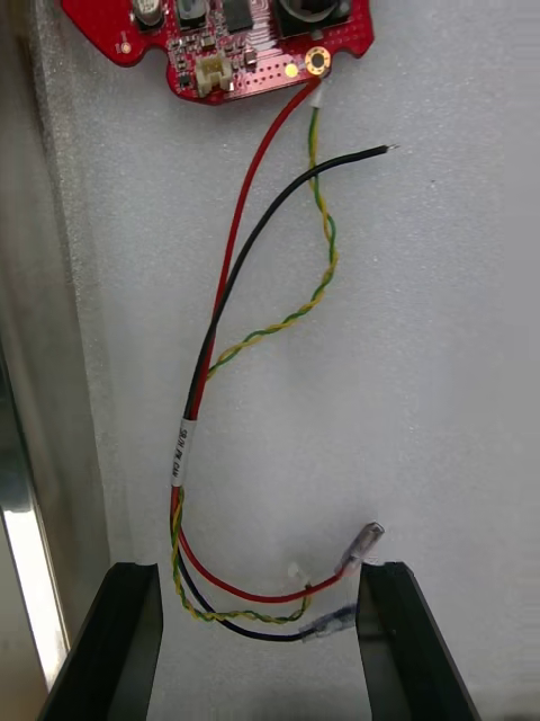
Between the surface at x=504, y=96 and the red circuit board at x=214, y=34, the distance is 75 mm.
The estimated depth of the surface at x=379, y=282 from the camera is 126 mm.
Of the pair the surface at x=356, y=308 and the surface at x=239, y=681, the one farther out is the surface at x=239, y=681.
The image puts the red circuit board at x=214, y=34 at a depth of 103 mm.
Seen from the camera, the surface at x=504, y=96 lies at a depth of 113 mm.
